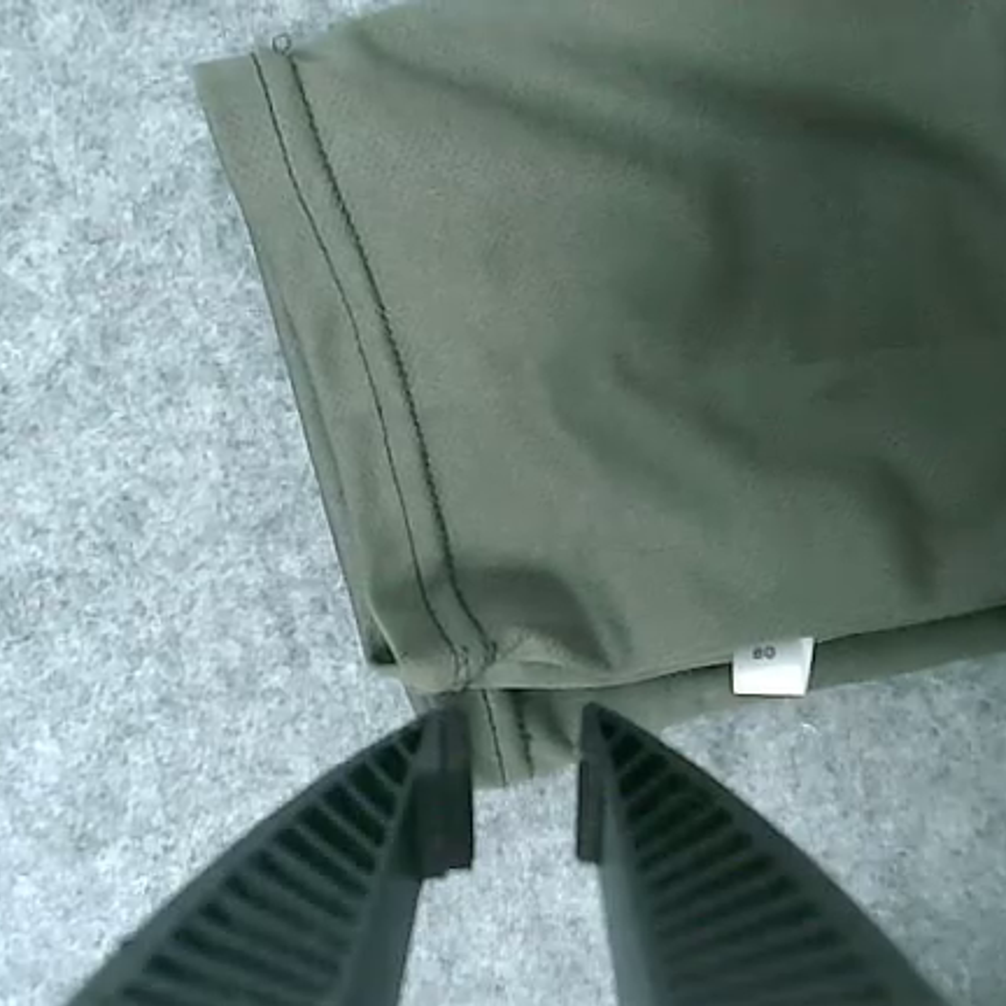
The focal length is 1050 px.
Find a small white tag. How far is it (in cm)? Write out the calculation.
Position in the image: (778, 664)
Edge pixels: (732, 667), (811, 667)
Apparent size = 811 - 732 = 79 px
Real size ≈ 1.7 cm
Distance from the camera = focal length * real size / apparent size = 1050 * 1.7 / 79 = 22.6 cm
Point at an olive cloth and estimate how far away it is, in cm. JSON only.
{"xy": [716, 327], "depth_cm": 21.9}
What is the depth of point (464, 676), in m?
0.225
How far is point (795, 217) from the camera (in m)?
0.215
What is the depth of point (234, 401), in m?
0.234
